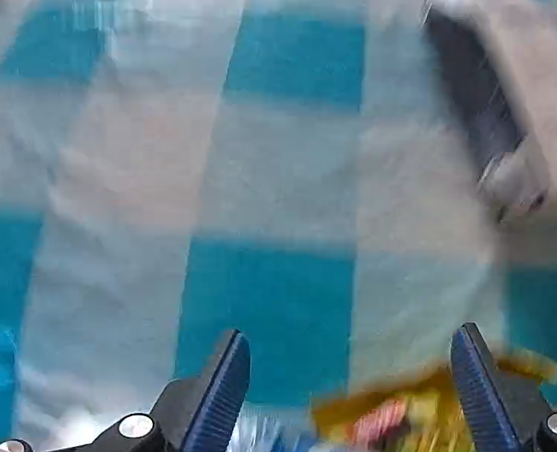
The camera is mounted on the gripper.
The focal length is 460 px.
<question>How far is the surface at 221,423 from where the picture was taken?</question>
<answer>Around 0.090 metres.</answer>
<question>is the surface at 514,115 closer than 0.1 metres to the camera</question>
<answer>No.</answer>
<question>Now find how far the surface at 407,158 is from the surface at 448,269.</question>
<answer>Around 0.046 metres.</answer>
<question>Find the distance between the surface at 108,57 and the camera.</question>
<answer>Around 0.180 metres.</answer>
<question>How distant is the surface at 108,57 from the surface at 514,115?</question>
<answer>Around 0.166 metres.</answer>
